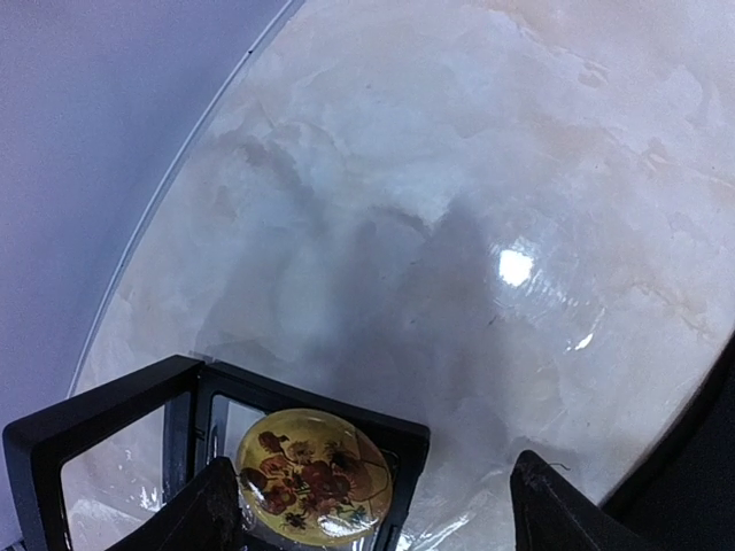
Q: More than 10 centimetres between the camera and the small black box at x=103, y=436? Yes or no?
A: No.
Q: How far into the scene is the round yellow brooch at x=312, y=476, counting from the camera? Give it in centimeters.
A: 9.6 centimetres.
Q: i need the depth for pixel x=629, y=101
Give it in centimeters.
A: 9.1 centimetres.
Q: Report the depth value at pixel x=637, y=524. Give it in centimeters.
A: 8.8 centimetres.
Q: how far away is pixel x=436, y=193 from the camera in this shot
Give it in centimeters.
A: 10.5 centimetres.
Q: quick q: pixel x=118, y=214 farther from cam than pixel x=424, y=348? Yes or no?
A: Yes.
